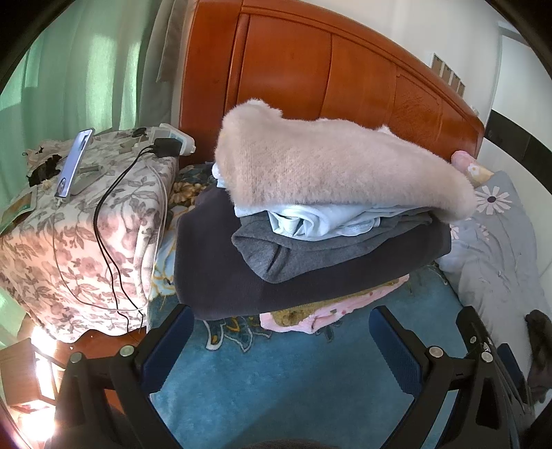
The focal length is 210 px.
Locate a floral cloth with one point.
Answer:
(69, 221)

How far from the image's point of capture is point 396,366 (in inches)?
2.81

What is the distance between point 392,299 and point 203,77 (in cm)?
70.9

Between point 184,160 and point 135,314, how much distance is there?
0.445 m

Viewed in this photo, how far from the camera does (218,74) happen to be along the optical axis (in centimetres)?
41.8

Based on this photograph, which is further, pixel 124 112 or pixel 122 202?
pixel 124 112

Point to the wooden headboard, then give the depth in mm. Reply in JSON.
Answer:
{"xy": [311, 69], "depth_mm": 465}

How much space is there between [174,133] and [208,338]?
0.470 meters

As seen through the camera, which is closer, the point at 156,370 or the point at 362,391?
the point at 156,370

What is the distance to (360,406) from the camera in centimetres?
23.2

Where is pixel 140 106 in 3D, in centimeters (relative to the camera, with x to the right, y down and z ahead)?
(-45.9, -45.1, 48.7)

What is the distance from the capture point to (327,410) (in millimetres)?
227

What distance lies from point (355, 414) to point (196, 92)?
76.4 centimetres

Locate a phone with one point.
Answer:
(74, 162)

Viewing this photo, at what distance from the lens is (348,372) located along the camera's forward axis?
275 mm

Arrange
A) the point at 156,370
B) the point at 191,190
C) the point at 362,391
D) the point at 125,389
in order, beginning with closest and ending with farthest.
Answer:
the point at 125,389
the point at 156,370
the point at 362,391
the point at 191,190

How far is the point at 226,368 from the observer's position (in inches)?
10.00

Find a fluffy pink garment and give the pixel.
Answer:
(328, 166)

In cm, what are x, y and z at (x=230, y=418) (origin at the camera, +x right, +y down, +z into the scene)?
(-6.3, 23.2, 20.1)

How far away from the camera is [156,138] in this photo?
0.404 metres

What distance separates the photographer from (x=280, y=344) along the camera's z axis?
297mm

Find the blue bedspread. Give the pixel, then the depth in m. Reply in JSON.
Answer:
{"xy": [276, 373], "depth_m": 0.262}
